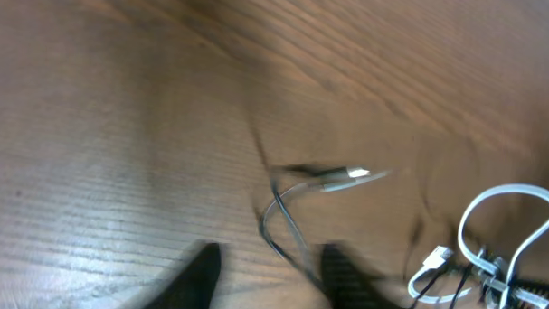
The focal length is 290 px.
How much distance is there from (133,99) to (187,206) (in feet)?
0.292

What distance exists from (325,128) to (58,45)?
0.214 metres

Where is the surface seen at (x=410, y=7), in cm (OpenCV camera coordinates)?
(14.4, -15.6, 31.0)

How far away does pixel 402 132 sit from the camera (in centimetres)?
31.3

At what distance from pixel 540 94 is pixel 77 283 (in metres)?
0.582

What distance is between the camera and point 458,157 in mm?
352

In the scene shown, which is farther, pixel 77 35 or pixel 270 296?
pixel 270 296

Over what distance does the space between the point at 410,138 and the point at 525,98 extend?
0.223m

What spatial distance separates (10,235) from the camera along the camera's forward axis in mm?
185

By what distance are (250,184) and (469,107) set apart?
29.1 centimetres

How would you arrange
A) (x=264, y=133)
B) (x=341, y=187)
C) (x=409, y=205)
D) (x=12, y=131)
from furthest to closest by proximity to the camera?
(x=409, y=205) → (x=341, y=187) → (x=264, y=133) → (x=12, y=131)

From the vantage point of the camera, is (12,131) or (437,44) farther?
(437,44)

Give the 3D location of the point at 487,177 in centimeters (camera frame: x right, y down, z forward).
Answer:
(27.2, 3.0, 37.6)

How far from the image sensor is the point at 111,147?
0.675ft

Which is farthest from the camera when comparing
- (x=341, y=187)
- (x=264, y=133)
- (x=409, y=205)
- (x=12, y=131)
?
(x=409, y=205)

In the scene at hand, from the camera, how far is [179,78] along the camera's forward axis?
222 millimetres

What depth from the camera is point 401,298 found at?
1.065 feet

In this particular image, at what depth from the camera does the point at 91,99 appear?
7.86 inches

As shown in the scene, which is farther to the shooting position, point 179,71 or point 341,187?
point 341,187

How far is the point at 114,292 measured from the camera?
0.692 feet

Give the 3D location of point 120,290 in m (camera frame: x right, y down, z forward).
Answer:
(-0.113, 0.100, 0.212)

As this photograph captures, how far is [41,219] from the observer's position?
0.627 feet

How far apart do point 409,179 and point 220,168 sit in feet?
0.684
